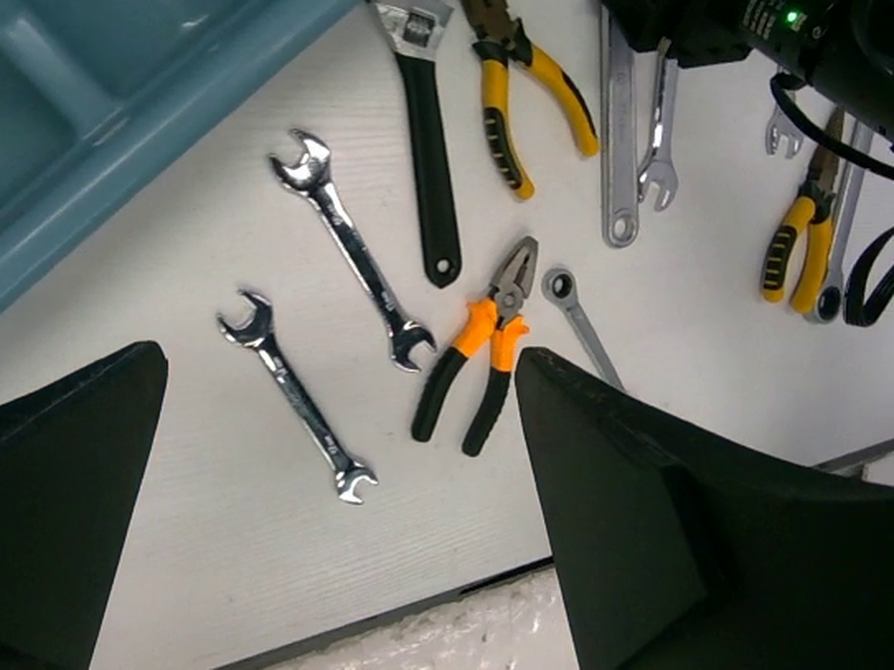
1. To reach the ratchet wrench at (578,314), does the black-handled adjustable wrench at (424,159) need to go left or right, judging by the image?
right
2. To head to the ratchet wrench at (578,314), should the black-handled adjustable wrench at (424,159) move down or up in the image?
down
